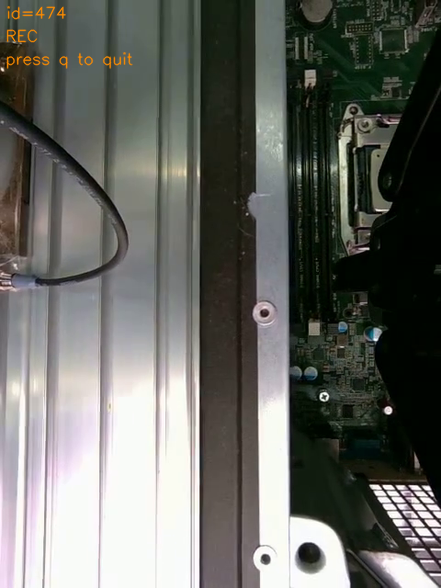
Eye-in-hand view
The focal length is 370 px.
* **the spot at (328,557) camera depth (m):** 0.08
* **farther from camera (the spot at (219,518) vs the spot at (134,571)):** spot at (134,571)
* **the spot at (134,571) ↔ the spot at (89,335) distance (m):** 0.16
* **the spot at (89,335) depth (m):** 0.26
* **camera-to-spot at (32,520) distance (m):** 0.26
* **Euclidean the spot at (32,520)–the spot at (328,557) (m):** 0.26
